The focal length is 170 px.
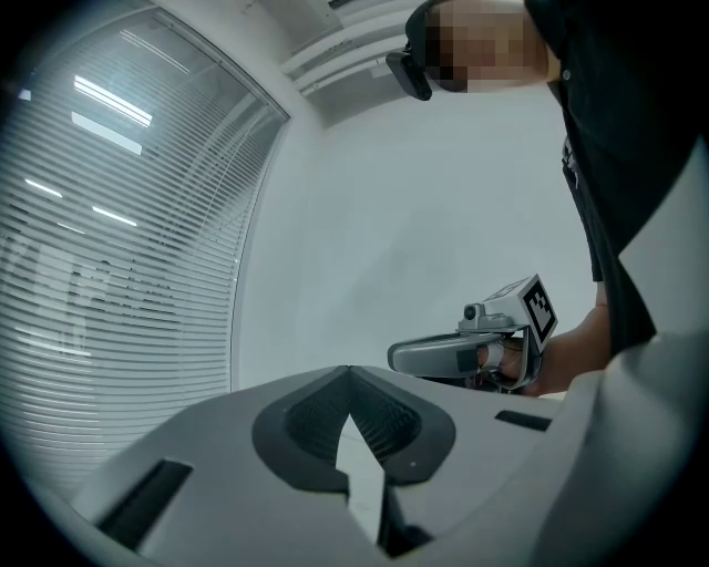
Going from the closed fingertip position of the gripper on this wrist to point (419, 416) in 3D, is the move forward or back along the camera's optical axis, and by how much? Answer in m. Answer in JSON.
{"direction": "back", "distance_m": 0.059}

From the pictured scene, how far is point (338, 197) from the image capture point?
810 millimetres

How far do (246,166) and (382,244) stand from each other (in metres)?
0.674

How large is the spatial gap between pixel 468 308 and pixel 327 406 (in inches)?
7.94

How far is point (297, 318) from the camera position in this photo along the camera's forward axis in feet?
2.461

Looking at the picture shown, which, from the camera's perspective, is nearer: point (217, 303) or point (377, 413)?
point (377, 413)

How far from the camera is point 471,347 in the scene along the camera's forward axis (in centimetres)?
12.1

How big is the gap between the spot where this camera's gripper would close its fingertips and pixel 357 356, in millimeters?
531

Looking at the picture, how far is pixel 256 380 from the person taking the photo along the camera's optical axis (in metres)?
0.527

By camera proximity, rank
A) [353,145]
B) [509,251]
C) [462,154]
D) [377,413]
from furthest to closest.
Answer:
[353,145] → [462,154] → [509,251] → [377,413]

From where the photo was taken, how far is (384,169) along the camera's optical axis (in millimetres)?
727

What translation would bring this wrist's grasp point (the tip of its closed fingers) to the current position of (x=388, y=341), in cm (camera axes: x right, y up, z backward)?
(11.1, -14.8, -44.8)

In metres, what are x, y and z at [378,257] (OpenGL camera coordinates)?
(0.095, 0.104, -0.642)

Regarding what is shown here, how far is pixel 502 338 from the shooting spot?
12.6 cm

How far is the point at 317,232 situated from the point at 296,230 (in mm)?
110

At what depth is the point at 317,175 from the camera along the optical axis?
0.937m

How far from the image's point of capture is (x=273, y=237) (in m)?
0.677

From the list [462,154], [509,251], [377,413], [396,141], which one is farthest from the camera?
[396,141]

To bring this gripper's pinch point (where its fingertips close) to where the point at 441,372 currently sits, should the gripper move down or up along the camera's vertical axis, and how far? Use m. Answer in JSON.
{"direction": "down", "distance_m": 0.026}

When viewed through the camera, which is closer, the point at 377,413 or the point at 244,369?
the point at 377,413

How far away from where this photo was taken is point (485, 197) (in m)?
0.500

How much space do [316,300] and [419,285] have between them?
432 mm

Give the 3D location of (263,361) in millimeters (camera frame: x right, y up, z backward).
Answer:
(-353, -303, -570)

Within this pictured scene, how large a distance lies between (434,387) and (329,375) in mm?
59

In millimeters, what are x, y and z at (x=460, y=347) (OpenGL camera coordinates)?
(91, -55, -125)

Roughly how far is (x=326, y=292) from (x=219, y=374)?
1.662 ft

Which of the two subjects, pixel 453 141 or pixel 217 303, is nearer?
pixel 217 303
